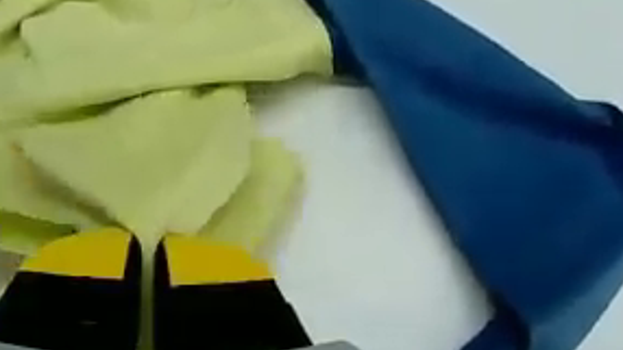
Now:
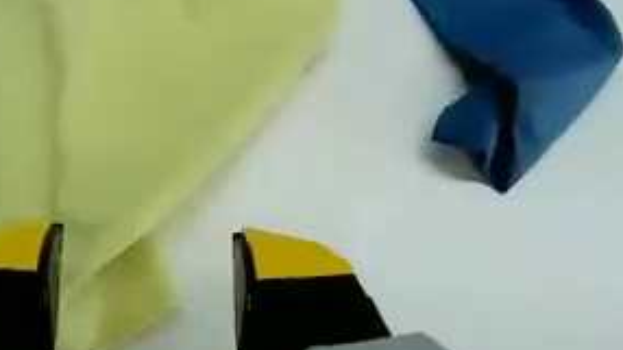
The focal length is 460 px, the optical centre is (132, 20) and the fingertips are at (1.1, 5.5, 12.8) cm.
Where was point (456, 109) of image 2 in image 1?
[465, 348]
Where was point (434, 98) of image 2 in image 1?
[448, 328]
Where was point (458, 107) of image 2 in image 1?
[467, 345]
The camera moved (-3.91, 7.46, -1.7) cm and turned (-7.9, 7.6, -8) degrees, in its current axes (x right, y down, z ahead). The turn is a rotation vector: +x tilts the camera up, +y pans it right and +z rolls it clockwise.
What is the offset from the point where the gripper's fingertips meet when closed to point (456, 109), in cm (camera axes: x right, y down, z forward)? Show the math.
Match in image 1: (465, 348)
Lens distortion: too large to triangulate
Depth by eye ≈ 14.1 cm
Right of the camera ≈ 12.3 cm
Down from the camera ≈ 3.4 cm
Offset = (right, down, depth) - fingertips = (12.3, 3.4, 14.1) - (1.1, 5.5, 12.8) = (11.2, -2.1, 1.3) cm
Would closing now pinch that exact spot? no
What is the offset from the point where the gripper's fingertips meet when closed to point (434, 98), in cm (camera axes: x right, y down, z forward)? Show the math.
Match in image 1: (448, 328)
Lens distortion: too large to triangulate
Depth by eye ≈ 15.8 cm
Right of the camera ≈ 12.4 cm
Down from the camera ≈ 3.2 cm
Offset = (right, down, depth) - fingertips = (12.4, 3.2, 15.8) - (1.1, 5.5, 12.8) = (11.3, -2.3, 3.0) cm
Would closing now pinch that exact spot? no
